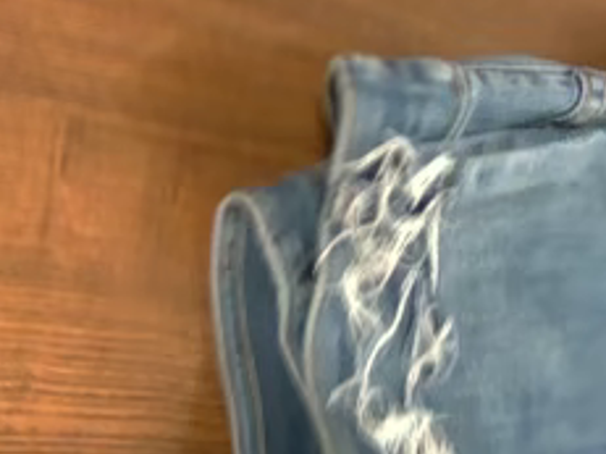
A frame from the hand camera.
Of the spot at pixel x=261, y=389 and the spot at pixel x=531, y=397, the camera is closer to the spot at pixel x=261, y=389.
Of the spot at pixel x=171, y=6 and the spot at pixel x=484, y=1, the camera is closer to the spot at pixel x=171, y=6.
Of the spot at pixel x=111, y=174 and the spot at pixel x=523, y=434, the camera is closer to the spot at pixel x=111, y=174.
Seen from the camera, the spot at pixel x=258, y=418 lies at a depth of 25 cm.
